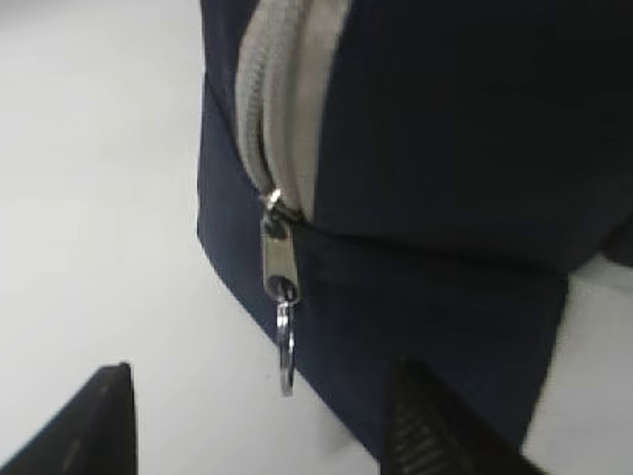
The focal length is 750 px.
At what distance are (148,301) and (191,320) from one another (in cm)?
1.9

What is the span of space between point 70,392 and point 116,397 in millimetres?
146

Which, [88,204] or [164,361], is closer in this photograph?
[164,361]

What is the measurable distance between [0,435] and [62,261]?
0.240ft

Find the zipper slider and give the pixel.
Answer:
(276, 256)

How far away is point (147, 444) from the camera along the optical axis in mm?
221

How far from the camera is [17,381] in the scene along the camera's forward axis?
239 millimetres

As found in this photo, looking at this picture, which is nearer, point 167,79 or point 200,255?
point 200,255

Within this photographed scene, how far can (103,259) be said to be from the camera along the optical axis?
0.907ft

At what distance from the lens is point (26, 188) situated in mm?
309

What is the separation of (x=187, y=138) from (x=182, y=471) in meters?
0.16

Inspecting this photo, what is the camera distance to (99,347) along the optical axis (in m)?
0.25

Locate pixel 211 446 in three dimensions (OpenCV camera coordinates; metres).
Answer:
(-0.031, 0.061, 0.219)

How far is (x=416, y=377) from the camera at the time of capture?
11.1 centimetres

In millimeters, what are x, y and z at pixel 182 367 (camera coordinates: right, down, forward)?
(-43, 42, 240)

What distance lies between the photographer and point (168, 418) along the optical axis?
8.93 inches

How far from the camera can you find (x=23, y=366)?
24.3cm

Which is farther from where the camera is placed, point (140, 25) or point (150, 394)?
point (140, 25)
